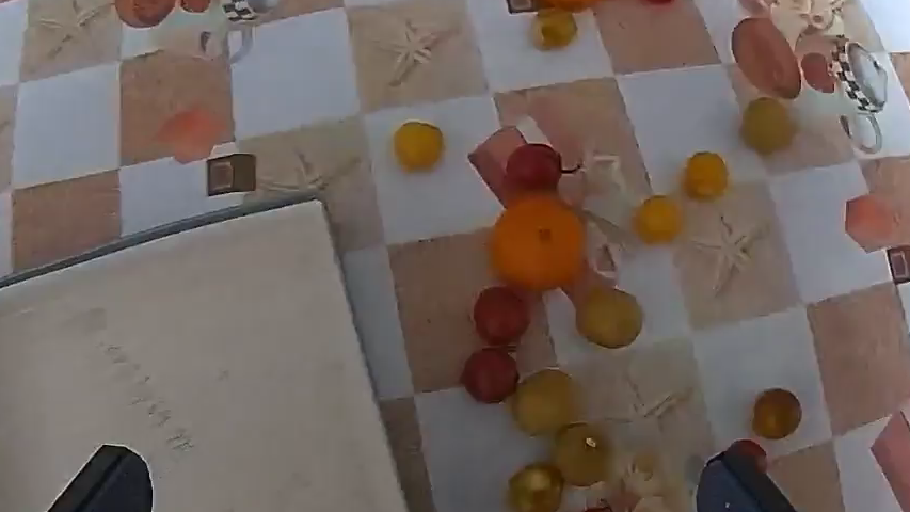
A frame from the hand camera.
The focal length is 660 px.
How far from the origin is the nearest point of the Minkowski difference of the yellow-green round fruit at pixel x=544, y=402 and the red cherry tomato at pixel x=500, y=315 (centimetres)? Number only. 1.6
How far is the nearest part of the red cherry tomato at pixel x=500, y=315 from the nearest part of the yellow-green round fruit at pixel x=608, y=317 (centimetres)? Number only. 2.0
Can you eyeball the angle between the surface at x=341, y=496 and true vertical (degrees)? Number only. 88
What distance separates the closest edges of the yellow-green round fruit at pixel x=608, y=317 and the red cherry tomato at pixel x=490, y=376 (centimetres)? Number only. 3.1
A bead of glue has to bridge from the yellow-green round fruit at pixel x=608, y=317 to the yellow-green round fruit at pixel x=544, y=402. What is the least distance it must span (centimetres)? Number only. 1.9
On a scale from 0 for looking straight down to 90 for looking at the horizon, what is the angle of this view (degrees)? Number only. 15
